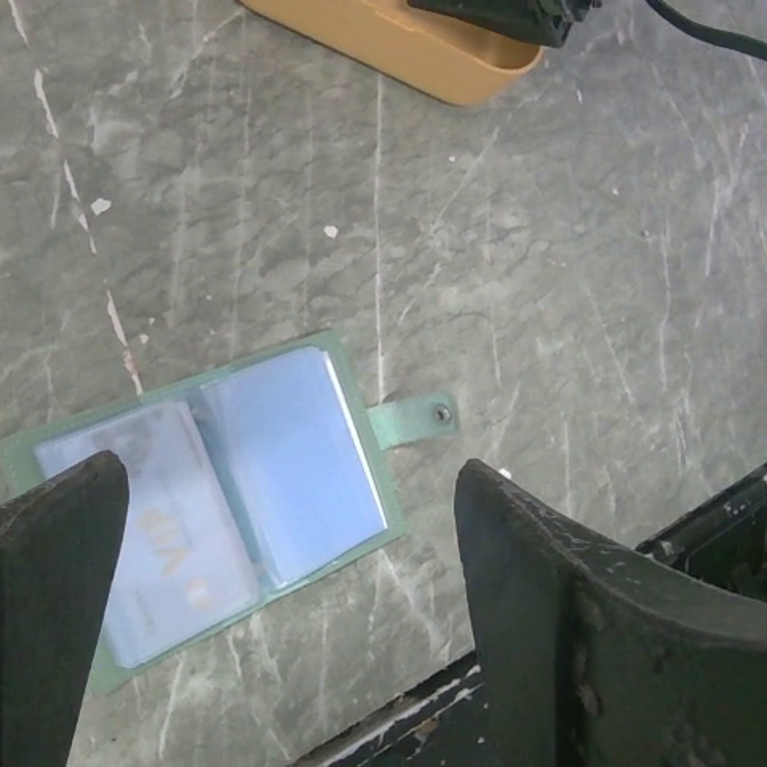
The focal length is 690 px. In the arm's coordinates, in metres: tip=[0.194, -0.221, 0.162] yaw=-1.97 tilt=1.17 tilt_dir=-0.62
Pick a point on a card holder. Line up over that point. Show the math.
Card holder: at (218, 496)
Going straight down, the gripper lands at: (127, 502)
Error right in the picture ≈ 0.036 m
Error up in the picture ≈ 0.003 m
Picture right, in the arm's axes = (cos(yaw), sin(yaw)) = (cos(-1.97), sin(-1.97)) = (-0.389, -0.921)
Picture up, in the arm's axes = (-sin(yaw), cos(yaw)) = (0.921, -0.389)
Move = error right × picture right + error up × picture up = 0.036 × (-0.389, -0.921) + 0.003 × (0.921, -0.389) = (-0.011, -0.034) m
Goal = tip + move = (0.194, -0.221) + (-0.011, -0.034) = (0.183, -0.255) m
Distance to move = √((-0.011)² + (-0.034)²) = 0.036 m
Lined up already (within 0.02 m)? 0.036 ≥ 0.02, so no
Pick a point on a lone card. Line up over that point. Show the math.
Lone card: at (154, 544)
Going straight down, the gripper lands at: (127, 502)
Error right in the picture ≈ 0.009 m
Error up in the picture ≈ -0.017 m
Picture right, in the arm's axes = (cos(yaw), sin(yaw)) = (cos(-1.97), sin(-1.97)) = (-0.389, -0.921)
Picture up, in the arm's axes = (-sin(yaw), cos(yaw)) = (0.921, -0.389)
Move = error right × picture right + error up × picture up = 0.009 × (-0.389, -0.921) + (-0.017) × (0.921, -0.389) = (-0.019, -0.002) m
Goal = tip + move = (0.194, -0.221) + (-0.019, -0.002) = (0.175, -0.223) m
Distance to move = √((-0.019)² + (-0.002)²) = 0.019 m
Lined up already (within 0.02 m)? 0.019 < 0.02, so yes
